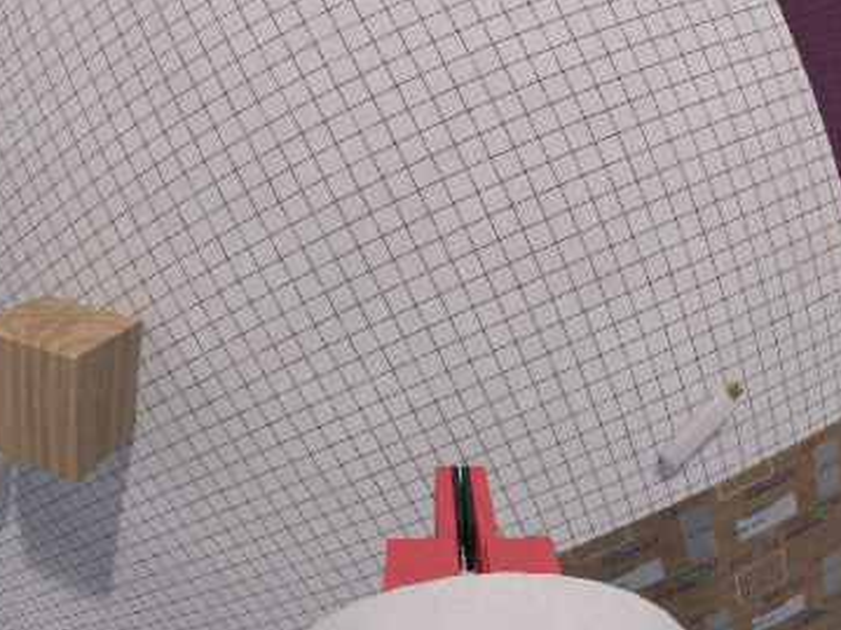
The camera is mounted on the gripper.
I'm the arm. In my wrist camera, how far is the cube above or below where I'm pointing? 0.020 m up.
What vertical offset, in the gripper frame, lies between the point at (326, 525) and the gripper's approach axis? 0.071 m down.
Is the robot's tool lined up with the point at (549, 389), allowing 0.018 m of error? No.
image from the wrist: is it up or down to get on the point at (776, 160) Up.
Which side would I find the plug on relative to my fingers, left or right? Right.
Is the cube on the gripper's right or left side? Left.
